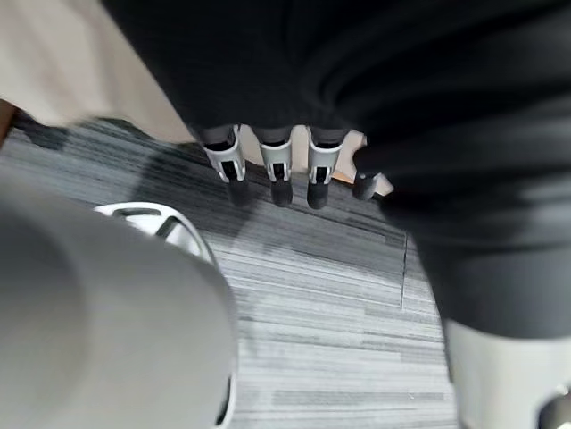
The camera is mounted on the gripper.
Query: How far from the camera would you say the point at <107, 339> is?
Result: In this image, the depth of the point at <107, 339> is roughly 88 mm.
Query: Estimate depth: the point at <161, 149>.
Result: The point at <161, 149> sits 501 mm from the camera.
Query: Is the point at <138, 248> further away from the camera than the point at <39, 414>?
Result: Yes
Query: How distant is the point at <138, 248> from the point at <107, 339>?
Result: The point at <107, 339> and the point at <138, 248> sit about 38 mm from each other.
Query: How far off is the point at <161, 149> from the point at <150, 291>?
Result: The point at <150, 291> and the point at <161, 149> are 466 mm apart.
